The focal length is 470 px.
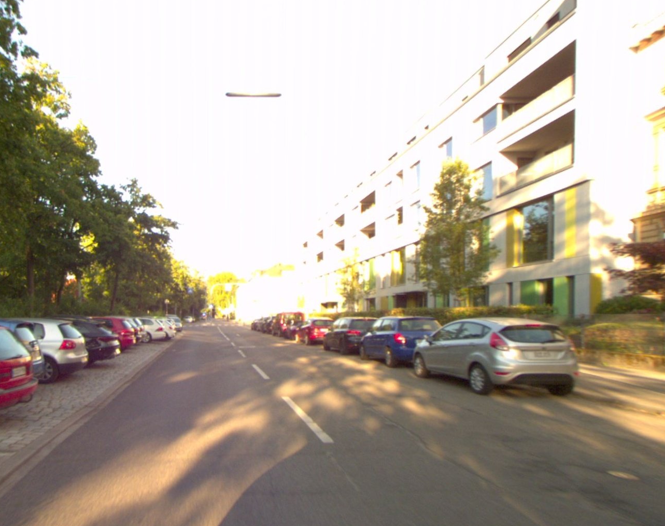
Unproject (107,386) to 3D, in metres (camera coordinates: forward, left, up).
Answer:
(10.25, 5.42, -2.95)

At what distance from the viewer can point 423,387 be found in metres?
11.3

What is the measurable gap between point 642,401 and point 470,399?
2.84 metres

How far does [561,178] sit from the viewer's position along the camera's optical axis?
80.2 ft

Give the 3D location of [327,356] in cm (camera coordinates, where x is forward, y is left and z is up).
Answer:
(1848, 34, -359)

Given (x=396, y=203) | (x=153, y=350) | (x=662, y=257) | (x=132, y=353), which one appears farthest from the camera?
(x=396, y=203)

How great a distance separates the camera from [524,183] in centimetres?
2691

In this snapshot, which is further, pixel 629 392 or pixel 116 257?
pixel 116 257

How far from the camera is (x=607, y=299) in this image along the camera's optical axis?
22726 mm

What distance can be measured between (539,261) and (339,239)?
32866 mm

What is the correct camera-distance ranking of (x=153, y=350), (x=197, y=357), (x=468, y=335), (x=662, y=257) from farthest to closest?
(x=153, y=350)
(x=197, y=357)
(x=662, y=257)
(x=468, y=335)

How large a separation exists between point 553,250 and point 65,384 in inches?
873

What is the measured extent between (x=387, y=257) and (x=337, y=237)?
1591 centimetres

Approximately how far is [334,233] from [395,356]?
46.6 metres

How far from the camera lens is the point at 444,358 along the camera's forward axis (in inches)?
429

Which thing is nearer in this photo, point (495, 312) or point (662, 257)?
point (662, 257)

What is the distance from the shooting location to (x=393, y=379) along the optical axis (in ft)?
41.1

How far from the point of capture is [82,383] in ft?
33.3

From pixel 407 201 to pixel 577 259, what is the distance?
57.7 ft

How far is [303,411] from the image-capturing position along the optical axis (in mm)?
7908

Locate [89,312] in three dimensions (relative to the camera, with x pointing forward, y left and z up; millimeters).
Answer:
(27728, 15760, -3024)

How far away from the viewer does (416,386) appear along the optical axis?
1144 centimetres

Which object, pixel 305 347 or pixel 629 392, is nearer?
pixel 629 392
